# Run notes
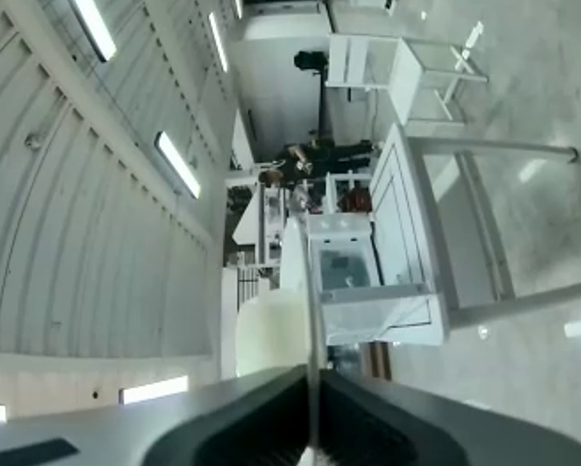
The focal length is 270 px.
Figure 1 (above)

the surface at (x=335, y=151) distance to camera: 3.06 m
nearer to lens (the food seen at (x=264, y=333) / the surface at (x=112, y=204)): The food seen at (x=264, y=333)
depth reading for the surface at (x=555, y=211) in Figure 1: 0.80 m
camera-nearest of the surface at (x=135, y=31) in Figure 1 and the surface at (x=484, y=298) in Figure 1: The surface at (x=484, y=298) in Figure 1
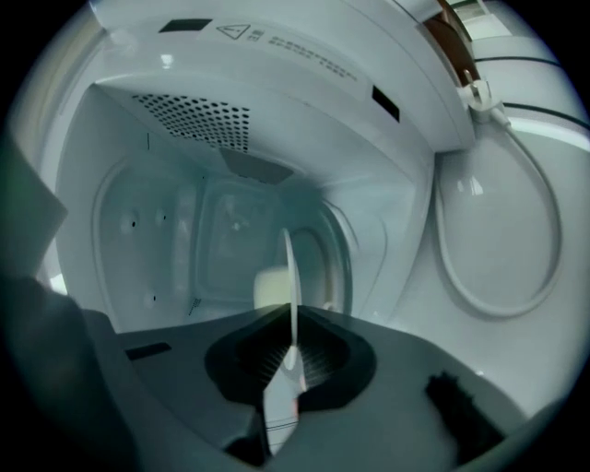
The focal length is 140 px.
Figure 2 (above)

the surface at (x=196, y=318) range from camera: 0.22 m
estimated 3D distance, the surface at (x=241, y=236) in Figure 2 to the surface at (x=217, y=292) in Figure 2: 0.14 m
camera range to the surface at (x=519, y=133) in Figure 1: 0.96 m
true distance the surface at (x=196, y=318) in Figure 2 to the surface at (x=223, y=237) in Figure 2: 0.18 m
